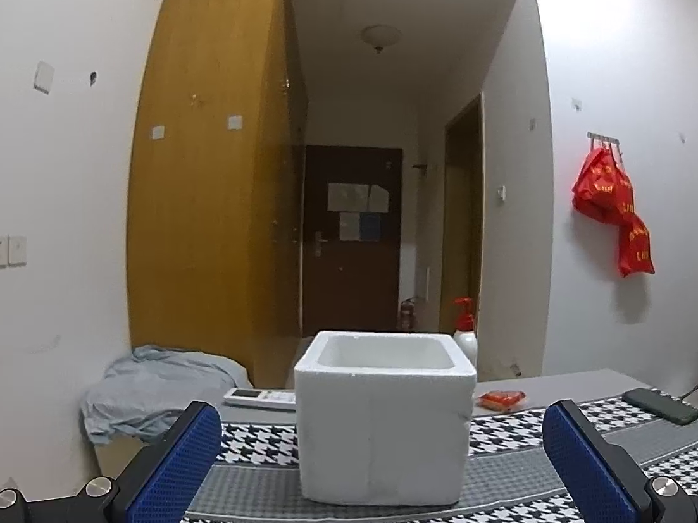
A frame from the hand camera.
breadth of the white foam box at <383, 404>	17.2 centimeters
farther item, the grey cloth at <143, 390> vs the white foam box at <383, 404>	The grey cloth
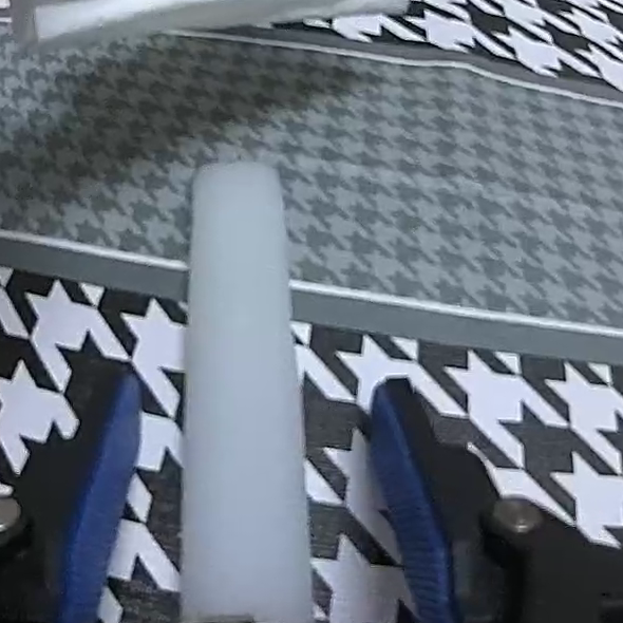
breadth of the pale translucent soft stick at <243, 429>	2.2 centimeters
